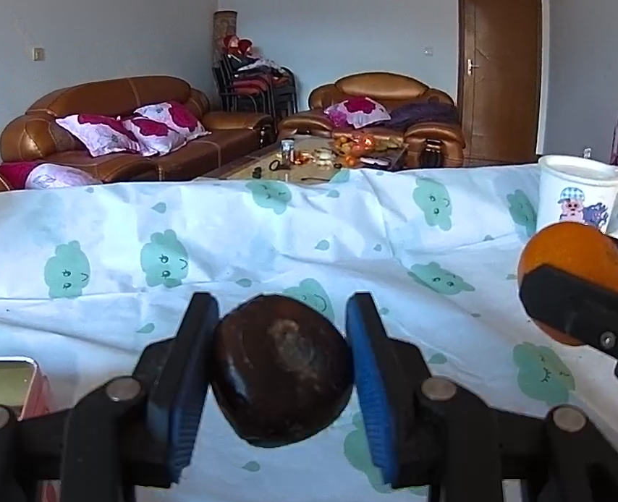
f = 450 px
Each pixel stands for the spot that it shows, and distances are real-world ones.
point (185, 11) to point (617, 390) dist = 447 cm
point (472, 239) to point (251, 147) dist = 305 cm
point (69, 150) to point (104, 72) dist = 110 cm
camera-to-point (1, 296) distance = 32 cm
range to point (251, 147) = 334 cm
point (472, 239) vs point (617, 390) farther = Point (472, 239)
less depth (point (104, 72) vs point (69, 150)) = Point (69, 150)
